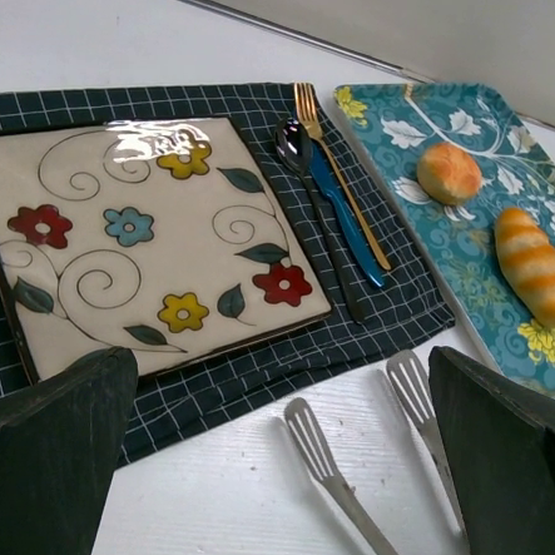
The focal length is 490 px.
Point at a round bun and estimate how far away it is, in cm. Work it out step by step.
Location: (449, 173)
Endpoints: (421, 157), (476, 191)
Apparent span = sqrt((476 - 421)^2 + (191 - 157)^2) = 65 px
True span: about 6.4 cm
Distance from the camera = focal length * true span / apparent span = 490 * 6.4 / 65 = 48.2 cm
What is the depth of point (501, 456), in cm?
10.1
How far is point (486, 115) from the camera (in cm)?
61.3
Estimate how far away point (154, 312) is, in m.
0.331
